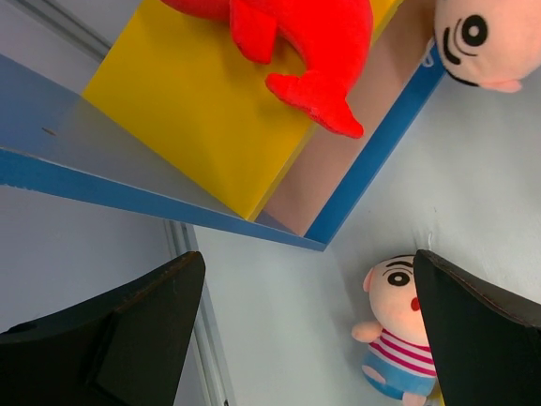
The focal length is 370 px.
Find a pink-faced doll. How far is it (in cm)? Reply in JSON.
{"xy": [398, 367], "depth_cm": 40.5}
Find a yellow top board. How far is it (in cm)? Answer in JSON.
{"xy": [175, 82], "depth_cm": 29.4}
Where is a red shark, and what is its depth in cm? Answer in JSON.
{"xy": [325, 22], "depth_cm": 22.0}
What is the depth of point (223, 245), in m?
0.568
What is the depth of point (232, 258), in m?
0.560
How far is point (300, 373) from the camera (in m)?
0.505
